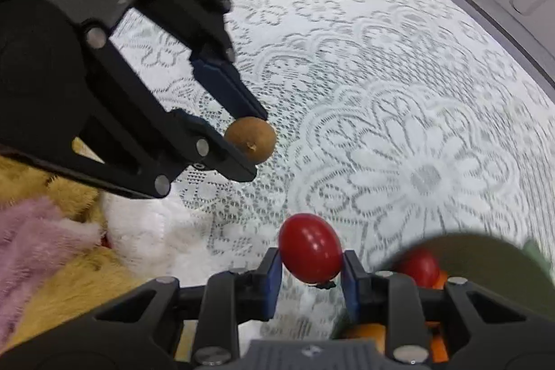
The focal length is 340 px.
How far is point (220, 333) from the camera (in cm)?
6.5
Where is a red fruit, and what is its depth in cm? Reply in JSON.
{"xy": [419, 264], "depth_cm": 20.0}
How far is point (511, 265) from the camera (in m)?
0.212
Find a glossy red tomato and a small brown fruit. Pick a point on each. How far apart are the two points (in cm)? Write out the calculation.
Glossy red tomato: pixel (311, 252), depth ~ 13.9 cm
Small brown fruit: pixel (253, 136), depth ~ 16.2 cm
Gap in the image plane ~ 5.8 cm
Depth gap = 16.2 - 13.9 = 2.3 cm
Distance = sqrt(gap in the image plane**2 + depth gap**2) = sqrt(5.8**2 + 2.3**2) = 6.2 cm
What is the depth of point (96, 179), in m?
0.081
